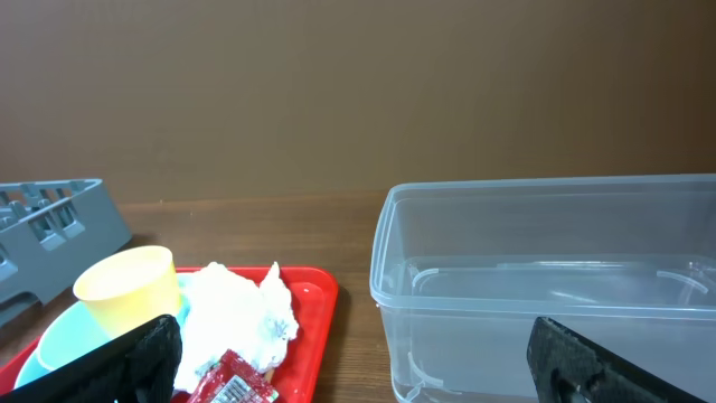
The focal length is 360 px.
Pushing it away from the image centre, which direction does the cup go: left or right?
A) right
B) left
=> B)
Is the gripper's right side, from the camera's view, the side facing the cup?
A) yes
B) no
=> B)
